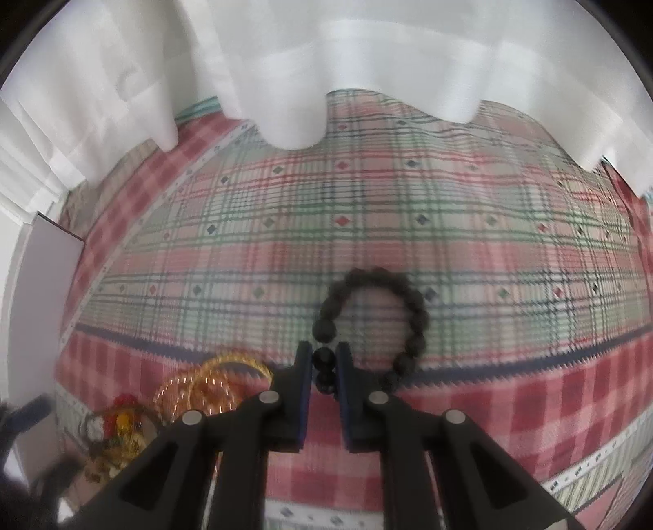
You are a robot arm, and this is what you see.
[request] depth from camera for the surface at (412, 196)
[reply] approximately 16 centimetres
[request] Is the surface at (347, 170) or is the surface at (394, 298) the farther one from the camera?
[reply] the surface at (347, 170)
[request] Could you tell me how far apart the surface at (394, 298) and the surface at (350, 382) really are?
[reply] approximately 7 centimetres
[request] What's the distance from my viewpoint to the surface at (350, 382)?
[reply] approximately 9 centimetres
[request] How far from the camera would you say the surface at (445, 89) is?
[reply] approximately 15 centimetres
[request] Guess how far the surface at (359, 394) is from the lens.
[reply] approximately 8 centimetres
